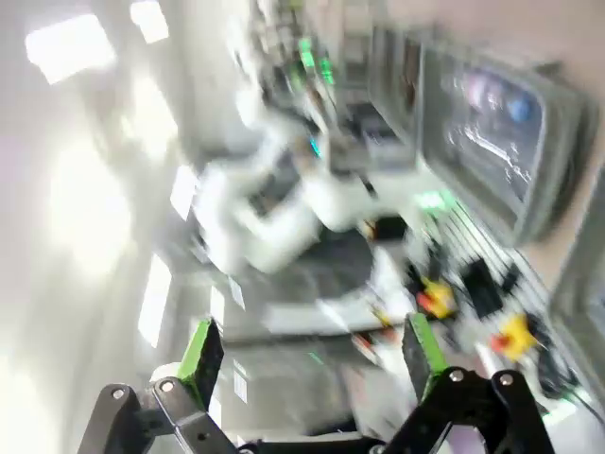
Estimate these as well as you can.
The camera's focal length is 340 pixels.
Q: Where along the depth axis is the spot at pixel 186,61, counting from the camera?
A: 14.5 feet
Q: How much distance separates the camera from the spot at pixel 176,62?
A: 13.6 feet
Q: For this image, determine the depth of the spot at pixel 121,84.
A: 8.7 feet
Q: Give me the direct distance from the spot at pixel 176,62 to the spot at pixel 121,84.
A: 5.8 feet
